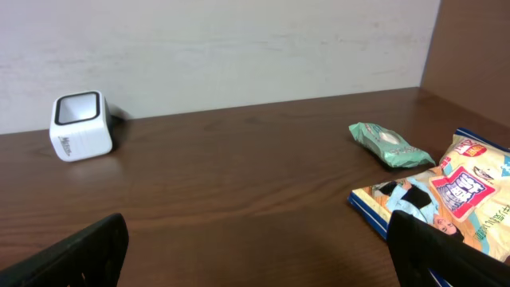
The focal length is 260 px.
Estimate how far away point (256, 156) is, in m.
0.43
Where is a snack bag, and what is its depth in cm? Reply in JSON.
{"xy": [454, 195], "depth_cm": 29.4}
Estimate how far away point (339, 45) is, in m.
0.58
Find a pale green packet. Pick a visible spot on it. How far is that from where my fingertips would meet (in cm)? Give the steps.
Where the fingertips would meet: at (252, 237), depth ≈ 9.5 cm
Pale green packet: at (379, 139), depth ≈ 40.8 cm
Ahead = object depth − fingertip depth = 40.8 − 9.5 = 31.3 cm
Right of the fingertips ≈ 20.2 cm
Down from the fingertips ≈ -4.0 cm
Total distance = √(ahead² + right² + down²) = √(31.3² + 20.2² + (-4.0)²) = 37.5 cm
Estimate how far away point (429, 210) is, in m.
0.25
